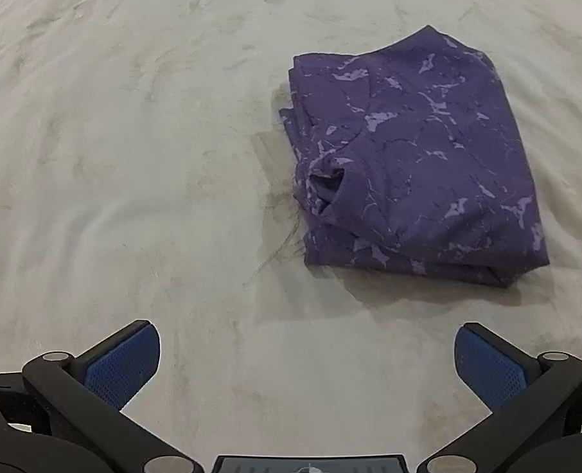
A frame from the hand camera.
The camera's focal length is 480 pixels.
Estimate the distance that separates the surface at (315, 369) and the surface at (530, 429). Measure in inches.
7.7 in
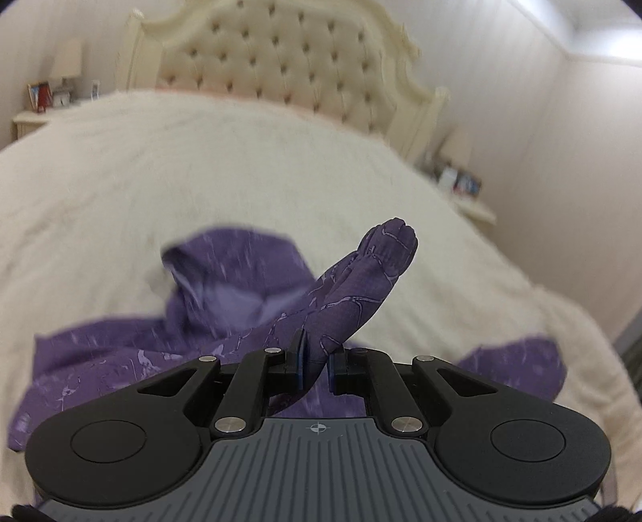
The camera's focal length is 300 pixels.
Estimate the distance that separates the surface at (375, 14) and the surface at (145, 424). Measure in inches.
63.3 in
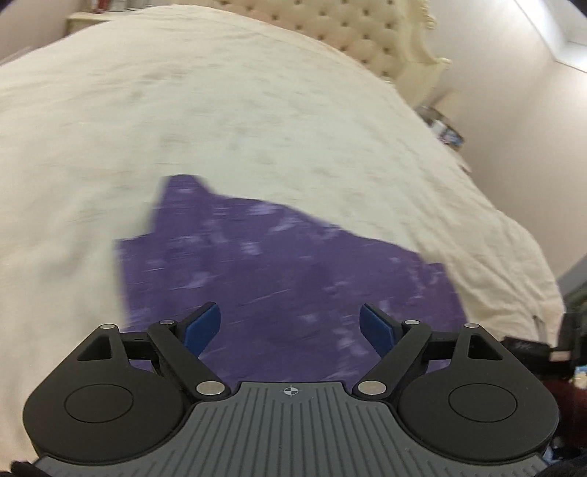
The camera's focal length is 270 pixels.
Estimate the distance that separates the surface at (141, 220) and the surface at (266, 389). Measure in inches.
9.9 in
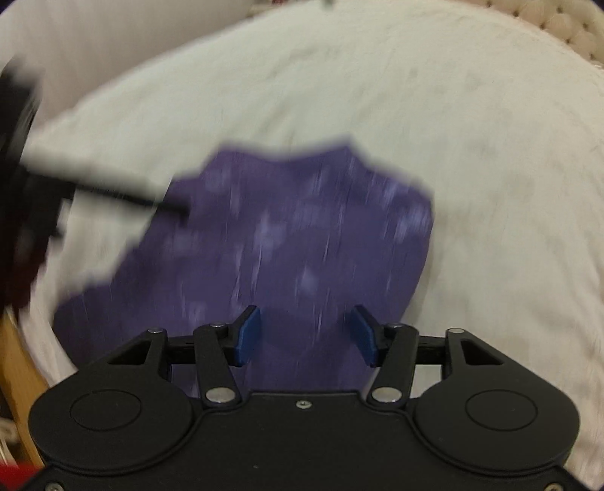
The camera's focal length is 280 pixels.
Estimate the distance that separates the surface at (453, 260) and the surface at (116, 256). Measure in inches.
14.3 in
